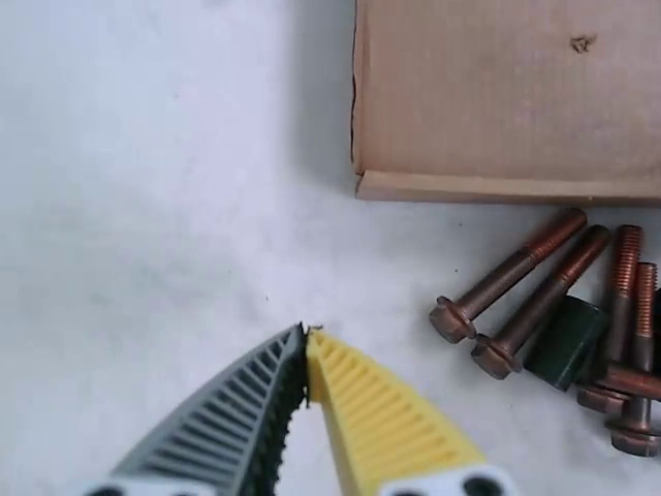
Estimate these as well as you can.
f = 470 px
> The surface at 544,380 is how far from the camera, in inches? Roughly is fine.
7 in from the camera.
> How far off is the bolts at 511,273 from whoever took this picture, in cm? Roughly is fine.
Roughly 18 cm.
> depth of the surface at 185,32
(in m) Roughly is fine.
It's roughly 0.19 m from the lens.
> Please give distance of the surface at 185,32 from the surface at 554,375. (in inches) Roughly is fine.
Just about 8 in.
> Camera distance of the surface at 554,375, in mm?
Depth: 179 mm.
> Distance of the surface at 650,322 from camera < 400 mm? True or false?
true
